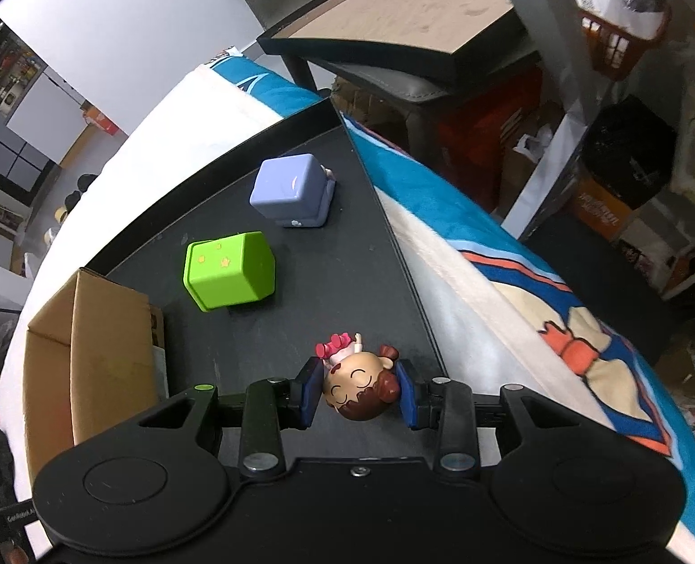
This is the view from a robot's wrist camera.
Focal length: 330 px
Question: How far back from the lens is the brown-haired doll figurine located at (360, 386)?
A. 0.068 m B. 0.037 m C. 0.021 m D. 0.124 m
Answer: D

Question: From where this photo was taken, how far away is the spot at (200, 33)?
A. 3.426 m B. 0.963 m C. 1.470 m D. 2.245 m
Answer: B

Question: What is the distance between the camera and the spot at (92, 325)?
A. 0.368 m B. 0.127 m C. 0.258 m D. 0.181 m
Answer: D

